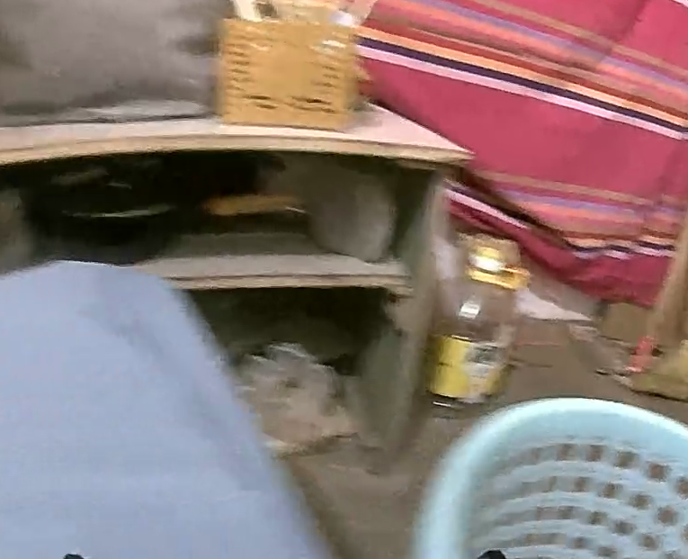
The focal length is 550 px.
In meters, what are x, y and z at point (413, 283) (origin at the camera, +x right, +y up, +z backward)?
(0.096, -0.003, -0.769)

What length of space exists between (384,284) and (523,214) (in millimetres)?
572

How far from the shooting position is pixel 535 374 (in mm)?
1277

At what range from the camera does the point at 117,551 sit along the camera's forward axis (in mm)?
183

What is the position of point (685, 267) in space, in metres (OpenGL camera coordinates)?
(0.939, 0.085, -1.319)

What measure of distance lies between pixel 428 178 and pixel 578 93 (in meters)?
0.612

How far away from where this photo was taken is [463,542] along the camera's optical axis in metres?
0.192

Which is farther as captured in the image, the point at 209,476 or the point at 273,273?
the point at 273,273

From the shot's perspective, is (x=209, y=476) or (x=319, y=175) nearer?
(x=209, y=476)

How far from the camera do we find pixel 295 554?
0.642 feet

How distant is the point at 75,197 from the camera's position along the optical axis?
27.09 inches

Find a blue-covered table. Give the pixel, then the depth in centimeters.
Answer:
(8, 426), 23.7 centimeters

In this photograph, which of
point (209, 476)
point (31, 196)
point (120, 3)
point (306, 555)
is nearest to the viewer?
point (306, 555)

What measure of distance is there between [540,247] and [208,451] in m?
1.159

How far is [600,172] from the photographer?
118.1cm

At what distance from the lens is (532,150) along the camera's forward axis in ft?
3.648

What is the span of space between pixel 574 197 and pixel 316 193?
698 mm

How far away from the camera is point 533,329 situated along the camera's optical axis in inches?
56.56
